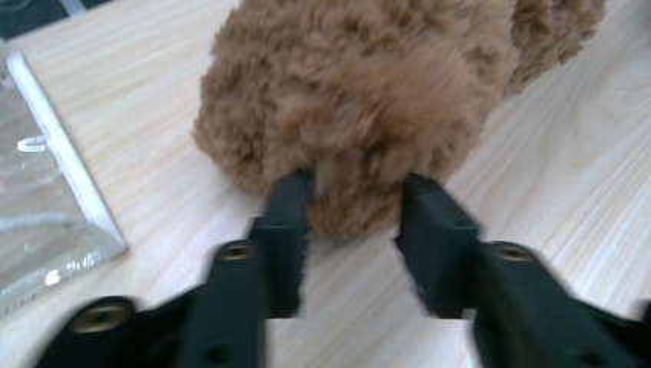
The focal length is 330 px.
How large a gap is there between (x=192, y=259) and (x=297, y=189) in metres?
0.104

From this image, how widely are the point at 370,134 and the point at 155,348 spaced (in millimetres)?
71

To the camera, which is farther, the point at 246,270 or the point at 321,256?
the point at 321,256

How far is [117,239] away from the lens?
0.559 feet

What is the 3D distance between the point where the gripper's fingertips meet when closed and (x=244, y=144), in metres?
0.053

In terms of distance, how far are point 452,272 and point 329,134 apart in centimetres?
4.9

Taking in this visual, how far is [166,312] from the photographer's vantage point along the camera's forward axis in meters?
0.066

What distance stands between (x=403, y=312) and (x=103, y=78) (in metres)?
0.257

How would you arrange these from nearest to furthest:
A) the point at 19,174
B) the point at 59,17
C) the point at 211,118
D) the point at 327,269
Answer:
the point at 211,118 < the point at 327,269 < the point at 19,174 < the point at 59,17

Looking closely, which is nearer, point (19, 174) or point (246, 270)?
point (246, 270)

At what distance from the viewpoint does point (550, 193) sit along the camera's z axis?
0.191 metres

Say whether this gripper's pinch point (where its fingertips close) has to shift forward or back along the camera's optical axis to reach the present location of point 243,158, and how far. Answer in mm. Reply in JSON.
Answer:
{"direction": "forward", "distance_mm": 30}

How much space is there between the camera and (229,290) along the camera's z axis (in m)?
0.060

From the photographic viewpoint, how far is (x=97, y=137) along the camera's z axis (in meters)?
0.213

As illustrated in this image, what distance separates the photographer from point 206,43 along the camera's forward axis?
264 millimetres

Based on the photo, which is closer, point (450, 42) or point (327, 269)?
point (450, 42)

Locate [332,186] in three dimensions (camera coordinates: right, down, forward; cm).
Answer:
(0.2, 0.1, 10.8)

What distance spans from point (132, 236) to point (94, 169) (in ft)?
0.187

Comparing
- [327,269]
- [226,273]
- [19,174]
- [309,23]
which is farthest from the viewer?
[19,174]

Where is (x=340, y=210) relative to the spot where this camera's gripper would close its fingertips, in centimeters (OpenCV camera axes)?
(-0.4, 0.2, 0.9)

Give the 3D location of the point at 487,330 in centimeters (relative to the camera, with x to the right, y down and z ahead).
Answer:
(3.4, 3.1, 7.0)

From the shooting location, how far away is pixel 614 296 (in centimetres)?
16.1

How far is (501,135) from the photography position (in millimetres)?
213

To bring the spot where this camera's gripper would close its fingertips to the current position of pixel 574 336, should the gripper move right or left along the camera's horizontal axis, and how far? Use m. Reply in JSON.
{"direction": "right", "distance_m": 0.029}

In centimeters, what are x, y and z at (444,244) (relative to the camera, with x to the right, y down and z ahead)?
(2.7, 1.4, 7.6)

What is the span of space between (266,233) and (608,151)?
23.4 cm

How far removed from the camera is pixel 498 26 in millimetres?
112
